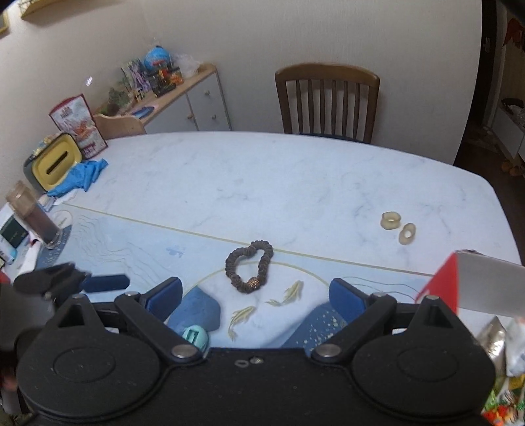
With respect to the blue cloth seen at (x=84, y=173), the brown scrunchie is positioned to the right in the frame.
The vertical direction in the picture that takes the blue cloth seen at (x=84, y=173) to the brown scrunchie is down.
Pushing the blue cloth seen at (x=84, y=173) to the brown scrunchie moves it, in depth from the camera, closer
